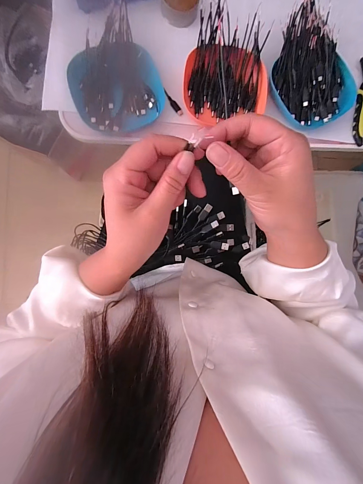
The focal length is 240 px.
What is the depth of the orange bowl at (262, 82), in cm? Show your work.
Opposite edges: (182, 87), (268, 87)
Actual size ≈ 14.5 cm
Apparent size = 268 - 182 = 86 px
Distance = focal length * actual size / apparent size = 240 * 14.5 / 86 = 40.5 cm
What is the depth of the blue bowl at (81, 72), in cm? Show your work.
Opposite edges: (68, 88), (163, 88)
Actual size ≈ 15.2 cm
Apparent size = 163 - 68 = 95 px
Distance = focal length * actual size / apparent size = 240 * 15.2 / 95 = 38.4 cm
